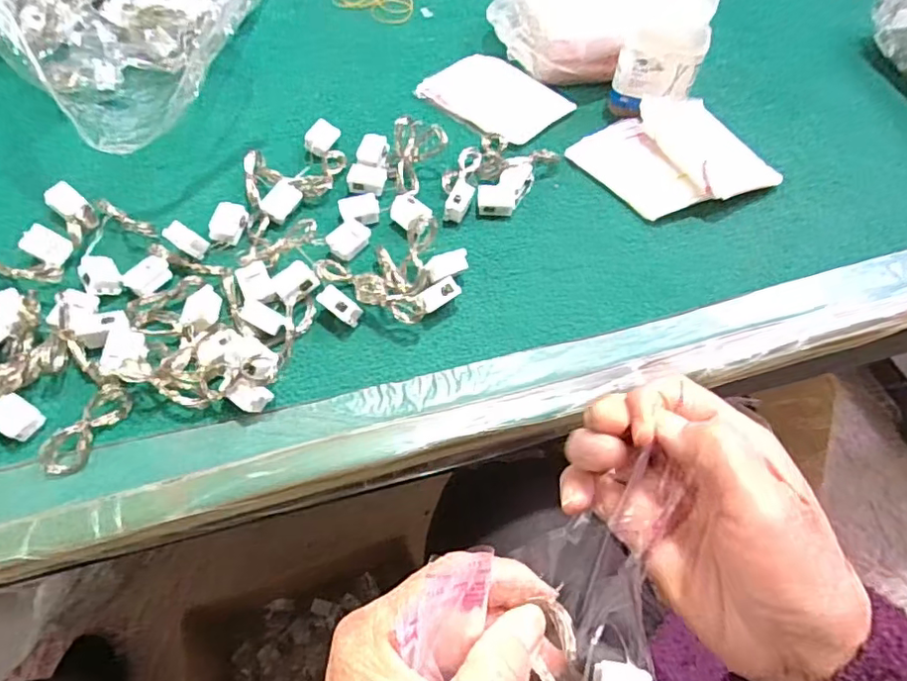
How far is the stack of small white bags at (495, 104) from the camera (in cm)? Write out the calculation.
Edges: (414, 91), (576, 107)
Real span ≈ 14.1 cm
Span in pixels = √((576 - 414)² + (107 - 91)²) = 163 px
Focal length ≈ 580 px
Distance from the camera = focal length · real span / span in pixels = 580 · 14.1 / 163 = 50.2 cm
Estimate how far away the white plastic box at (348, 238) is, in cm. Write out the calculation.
Edges: (331, 254), (364, 225)
Real span ≈ 3.1 cm
Span in pixels = √((364 - 331)² + (254 - 225)²) = 44 px
Distance from the camera = focal length · real span / span in pixels = 580 · 3.1 / 44 = 40.9 cm
